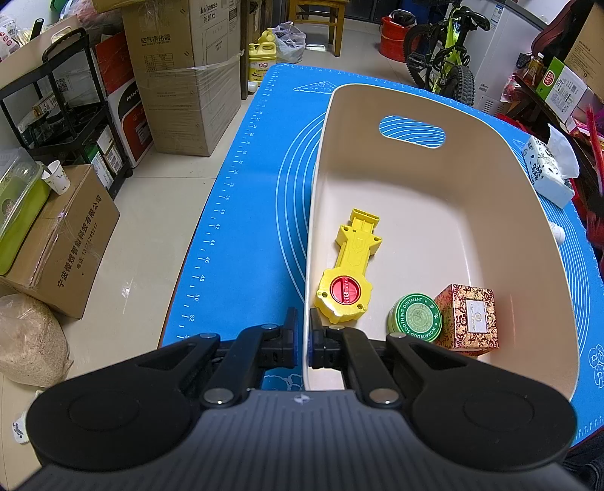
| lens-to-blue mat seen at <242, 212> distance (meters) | 0.293 |
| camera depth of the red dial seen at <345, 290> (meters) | 0.226 |
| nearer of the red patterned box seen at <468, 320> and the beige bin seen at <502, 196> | red patterned box |
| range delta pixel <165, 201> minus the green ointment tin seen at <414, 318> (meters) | 0.623 |
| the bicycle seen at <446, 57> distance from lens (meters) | 0.766 |
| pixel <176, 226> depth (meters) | 0.802 |
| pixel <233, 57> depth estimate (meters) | 0.862 |
